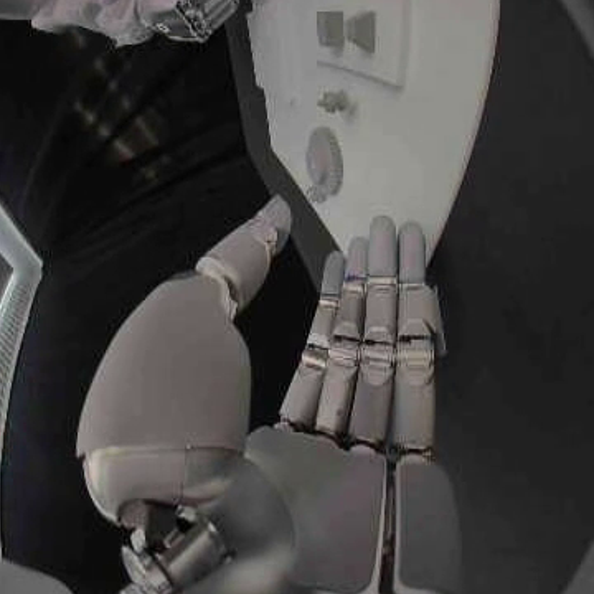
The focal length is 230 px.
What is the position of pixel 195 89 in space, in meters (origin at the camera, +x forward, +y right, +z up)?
(0.970, -0.532, 0.934)

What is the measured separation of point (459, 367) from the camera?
151 millimetres

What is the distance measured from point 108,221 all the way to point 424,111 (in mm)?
1573

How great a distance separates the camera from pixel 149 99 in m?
0.886

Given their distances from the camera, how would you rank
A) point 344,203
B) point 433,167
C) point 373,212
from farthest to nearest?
1. point 344,203
2. point 373,212
3. point 433,167

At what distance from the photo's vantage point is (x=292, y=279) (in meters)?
0.908

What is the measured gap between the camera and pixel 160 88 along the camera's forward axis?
34.63 inches

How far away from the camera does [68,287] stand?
824mm

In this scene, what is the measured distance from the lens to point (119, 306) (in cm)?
78.1

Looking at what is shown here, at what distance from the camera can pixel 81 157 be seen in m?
0.850

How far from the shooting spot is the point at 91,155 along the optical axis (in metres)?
0.880

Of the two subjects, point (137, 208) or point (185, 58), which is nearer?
point (185, 58)

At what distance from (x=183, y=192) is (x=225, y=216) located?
0.354m

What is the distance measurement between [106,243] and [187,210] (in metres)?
0.513

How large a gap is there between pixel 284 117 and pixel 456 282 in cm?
27.3

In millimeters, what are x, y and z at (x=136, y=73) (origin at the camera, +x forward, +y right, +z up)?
(768, -808, 970)

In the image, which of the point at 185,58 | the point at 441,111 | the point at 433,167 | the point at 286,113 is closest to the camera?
the point at 441,111

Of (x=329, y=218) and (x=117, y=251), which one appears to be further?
(x=117, y=251)

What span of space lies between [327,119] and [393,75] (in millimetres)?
97

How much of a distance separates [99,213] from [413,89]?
5.526 ft

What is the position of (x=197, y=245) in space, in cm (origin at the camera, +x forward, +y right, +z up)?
(93.8, -44.6, 19.0)

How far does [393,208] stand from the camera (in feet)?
0.519
